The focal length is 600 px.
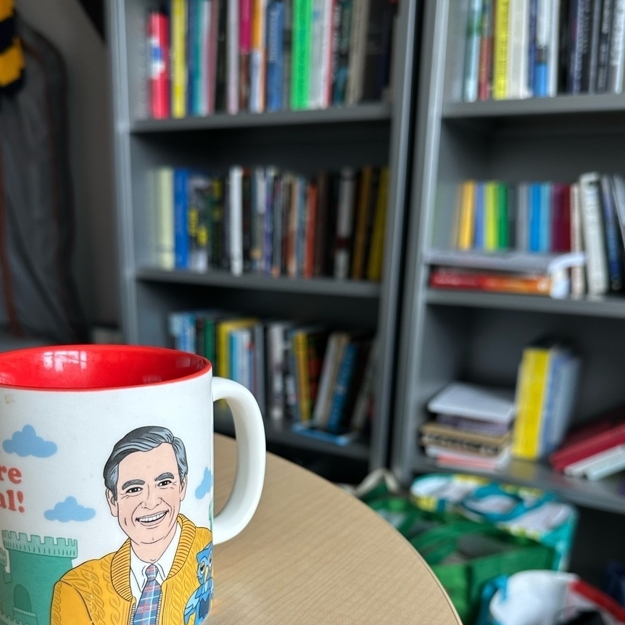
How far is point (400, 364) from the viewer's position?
129 cm

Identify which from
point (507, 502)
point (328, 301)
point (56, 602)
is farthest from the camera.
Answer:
point (328, 301)

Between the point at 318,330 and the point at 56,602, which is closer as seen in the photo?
the point at 56,602

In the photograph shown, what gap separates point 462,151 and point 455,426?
617mm

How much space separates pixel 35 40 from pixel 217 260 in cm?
100

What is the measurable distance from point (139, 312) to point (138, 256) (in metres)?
0.15

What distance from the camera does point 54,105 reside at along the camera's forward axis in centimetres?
188

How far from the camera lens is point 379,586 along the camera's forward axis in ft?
1.27

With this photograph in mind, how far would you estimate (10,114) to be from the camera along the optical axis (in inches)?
75.5

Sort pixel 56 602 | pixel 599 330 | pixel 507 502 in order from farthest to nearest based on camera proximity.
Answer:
1. pixel 599 330
2. pixel 507 502
3. pixel 56 602

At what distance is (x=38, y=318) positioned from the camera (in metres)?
2.03

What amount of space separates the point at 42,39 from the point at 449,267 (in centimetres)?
152

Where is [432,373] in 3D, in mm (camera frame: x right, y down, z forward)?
(275, 139, 1381)

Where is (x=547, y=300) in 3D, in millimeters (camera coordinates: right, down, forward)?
(456, -23, 1178)

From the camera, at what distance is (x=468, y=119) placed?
4.21ft

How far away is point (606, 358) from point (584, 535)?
0.48 metres

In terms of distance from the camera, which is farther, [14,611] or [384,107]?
[384,107]

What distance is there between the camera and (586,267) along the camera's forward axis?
125cm

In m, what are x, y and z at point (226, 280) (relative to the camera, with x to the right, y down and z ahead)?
(-0.21, -0.08, 1.48)

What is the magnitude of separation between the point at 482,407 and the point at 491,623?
0.52 metres

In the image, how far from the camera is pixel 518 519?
3.77 feet

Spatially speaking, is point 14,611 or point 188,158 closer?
point 14,611

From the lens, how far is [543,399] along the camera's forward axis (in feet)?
4.45
